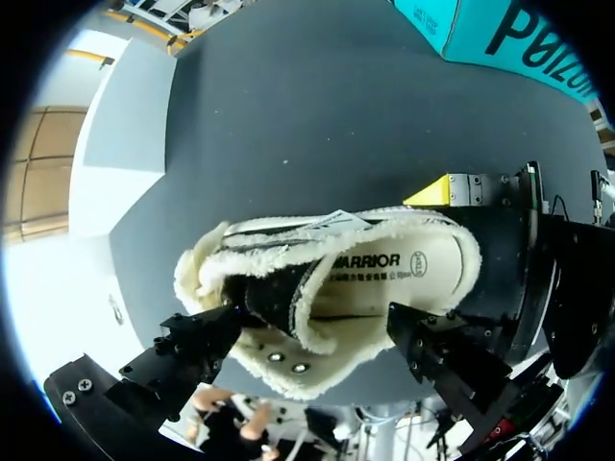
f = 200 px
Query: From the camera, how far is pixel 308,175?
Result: approximately 6.9 inches
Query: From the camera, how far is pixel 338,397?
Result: approximately 7.4 inches
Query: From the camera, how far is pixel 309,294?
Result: approximately 3.9 inches
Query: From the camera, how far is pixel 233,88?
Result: approximately 7.5 inches
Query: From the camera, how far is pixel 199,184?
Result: approximately 8.4 inches
